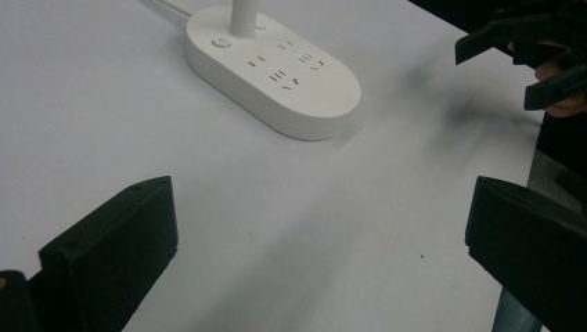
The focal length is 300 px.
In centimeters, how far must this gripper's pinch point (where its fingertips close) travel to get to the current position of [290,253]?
10.2

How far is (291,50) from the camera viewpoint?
28.7cm

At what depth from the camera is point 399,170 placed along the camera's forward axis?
270mm

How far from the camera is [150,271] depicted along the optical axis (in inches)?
2.94

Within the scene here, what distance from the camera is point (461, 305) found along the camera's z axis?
0.208 meters

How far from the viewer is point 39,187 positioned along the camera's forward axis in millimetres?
187

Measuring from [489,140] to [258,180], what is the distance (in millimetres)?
268

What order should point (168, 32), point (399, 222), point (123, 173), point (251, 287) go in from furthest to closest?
point (168, 32), point (399, 222), point (123, 173), point (251, 287)

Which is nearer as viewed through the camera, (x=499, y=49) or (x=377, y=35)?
(x=377, y=35)

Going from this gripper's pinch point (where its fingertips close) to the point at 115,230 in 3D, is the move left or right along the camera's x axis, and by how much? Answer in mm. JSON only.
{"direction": "left", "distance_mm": 47}

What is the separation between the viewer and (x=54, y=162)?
198mm

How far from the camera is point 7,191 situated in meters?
0.181

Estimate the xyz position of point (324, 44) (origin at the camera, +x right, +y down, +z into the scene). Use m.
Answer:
(0.038, -0.147, 0.364)

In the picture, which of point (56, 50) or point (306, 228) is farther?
point (56, 50)

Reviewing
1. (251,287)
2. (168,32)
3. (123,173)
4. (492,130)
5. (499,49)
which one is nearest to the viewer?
(251,287)

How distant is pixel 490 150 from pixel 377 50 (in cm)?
18.1

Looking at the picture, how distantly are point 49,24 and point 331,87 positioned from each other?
0.264 meters

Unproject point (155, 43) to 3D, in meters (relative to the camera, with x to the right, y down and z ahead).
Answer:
(-0.135, -0.120, 0.292)

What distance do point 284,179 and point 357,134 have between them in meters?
0.093

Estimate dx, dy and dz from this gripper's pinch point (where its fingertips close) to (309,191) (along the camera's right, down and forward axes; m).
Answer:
(0.003, 0.012, 0.120)

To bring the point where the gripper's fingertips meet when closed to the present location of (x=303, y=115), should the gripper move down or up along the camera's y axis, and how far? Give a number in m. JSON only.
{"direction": "up", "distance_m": 0.048}

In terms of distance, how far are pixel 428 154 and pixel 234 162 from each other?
188 mm

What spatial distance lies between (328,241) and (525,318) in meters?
0.146

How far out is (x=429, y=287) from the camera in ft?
0.691

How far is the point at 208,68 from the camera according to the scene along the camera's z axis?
26.3 centimetres

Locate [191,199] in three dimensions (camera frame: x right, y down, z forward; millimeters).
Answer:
(-70, 23, 207)
